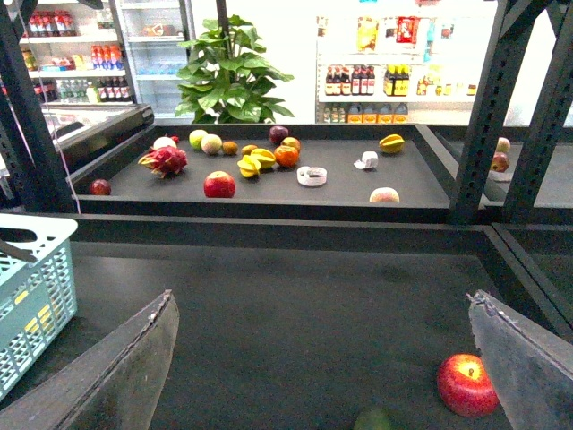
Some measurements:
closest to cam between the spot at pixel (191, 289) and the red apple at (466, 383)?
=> red apple at (466, 383)
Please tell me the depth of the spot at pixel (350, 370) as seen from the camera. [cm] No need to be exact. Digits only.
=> 57
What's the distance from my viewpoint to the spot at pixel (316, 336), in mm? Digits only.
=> 629
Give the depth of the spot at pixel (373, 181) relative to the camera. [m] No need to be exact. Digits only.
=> 1.16
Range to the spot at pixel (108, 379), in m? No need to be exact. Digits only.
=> 0.07
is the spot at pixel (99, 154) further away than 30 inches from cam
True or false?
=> True
